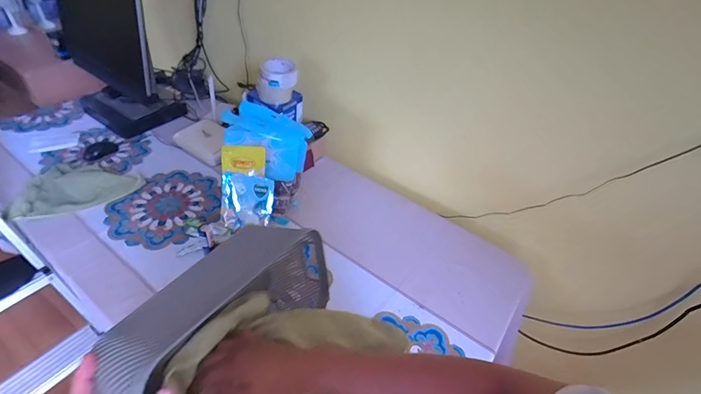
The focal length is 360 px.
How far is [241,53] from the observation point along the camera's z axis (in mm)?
1179

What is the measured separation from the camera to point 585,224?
2.725 ft

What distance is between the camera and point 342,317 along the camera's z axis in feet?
1.671

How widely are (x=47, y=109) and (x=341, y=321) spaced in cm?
131.7

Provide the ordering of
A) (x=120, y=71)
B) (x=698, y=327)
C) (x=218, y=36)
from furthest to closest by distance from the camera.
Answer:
(x=218, y=36) > (x=120, y=71) > (x=698, y=327)

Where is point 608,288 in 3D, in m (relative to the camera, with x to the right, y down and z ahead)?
(0.648, 0.230, 0.914)

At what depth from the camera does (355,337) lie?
0.489m

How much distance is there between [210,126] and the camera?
1.135m

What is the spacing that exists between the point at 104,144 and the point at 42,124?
250mm

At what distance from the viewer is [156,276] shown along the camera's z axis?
76.5cm

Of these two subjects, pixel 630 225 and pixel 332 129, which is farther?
pixel 332 129

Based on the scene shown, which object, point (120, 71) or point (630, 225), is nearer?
point (630, 225)

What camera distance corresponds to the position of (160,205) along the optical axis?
3.043 feet

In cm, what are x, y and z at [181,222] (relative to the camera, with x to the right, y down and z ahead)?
(-41.0, 6.3, 88.5)

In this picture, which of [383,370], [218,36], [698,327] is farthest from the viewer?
[218,36]

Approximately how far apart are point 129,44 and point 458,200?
3.180 ft

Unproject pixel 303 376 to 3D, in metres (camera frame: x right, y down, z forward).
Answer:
(-0.051, 0.193, 0.392)

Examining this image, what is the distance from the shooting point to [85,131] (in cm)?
114.8

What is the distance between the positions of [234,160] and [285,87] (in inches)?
9.84

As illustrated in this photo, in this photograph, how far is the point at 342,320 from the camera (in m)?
0.505

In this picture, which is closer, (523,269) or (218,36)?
(523,269)

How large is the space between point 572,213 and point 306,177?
2.229ft

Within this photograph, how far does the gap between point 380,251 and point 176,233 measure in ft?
1.589
